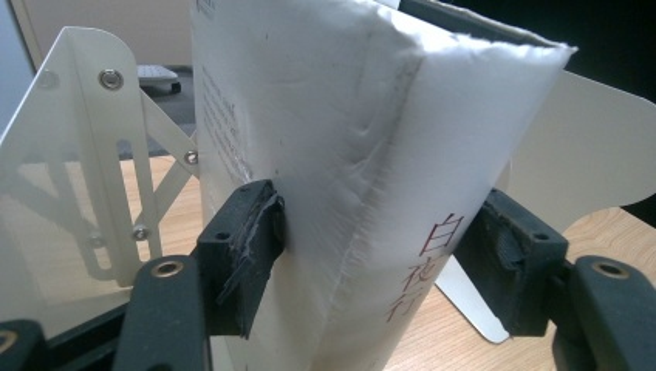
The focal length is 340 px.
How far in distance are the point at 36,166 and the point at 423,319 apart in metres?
0.25

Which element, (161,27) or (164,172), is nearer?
(164,172)

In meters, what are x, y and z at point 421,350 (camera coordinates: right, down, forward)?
(0.066, 0.116, 0.236)

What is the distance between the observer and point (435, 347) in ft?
0.79

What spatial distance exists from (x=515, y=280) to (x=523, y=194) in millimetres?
255

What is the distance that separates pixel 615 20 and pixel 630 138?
2.858 feet

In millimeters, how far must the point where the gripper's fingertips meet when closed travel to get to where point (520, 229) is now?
52

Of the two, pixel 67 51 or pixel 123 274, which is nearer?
pixel 67 51

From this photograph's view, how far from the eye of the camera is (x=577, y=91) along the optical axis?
0.24m

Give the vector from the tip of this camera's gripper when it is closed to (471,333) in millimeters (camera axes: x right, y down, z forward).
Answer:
(99, 105, 140)

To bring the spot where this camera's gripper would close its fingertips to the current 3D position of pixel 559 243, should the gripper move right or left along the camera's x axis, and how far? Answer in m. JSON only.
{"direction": "right", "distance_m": 0.037}

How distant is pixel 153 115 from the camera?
0.17 m

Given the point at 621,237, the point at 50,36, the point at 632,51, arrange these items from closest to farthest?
the point at 621,237, the point at 632,51, the point at 50,36

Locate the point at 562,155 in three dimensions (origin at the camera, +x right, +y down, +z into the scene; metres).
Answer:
(0.181, -0.024, 0.257)

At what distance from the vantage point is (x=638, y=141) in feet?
0.71

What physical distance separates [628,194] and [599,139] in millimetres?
41

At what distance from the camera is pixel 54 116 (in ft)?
0.43

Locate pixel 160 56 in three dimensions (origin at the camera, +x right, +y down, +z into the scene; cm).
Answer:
(-63.8, -49.2, 126.7)

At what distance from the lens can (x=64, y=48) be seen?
0.13 m

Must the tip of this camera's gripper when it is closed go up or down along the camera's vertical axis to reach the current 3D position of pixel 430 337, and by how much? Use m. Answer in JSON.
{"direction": "down", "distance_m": 0.104}

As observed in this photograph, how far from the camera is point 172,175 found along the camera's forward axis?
7.75 inches

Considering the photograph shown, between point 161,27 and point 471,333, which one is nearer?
point 471,333

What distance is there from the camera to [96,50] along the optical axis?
0.470ft

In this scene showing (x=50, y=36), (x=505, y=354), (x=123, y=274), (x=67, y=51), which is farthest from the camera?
(x=50, y=36)

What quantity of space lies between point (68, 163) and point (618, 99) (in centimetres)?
31.8

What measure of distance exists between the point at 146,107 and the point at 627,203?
30.8 centimetres

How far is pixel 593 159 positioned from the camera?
24.0 centimetres
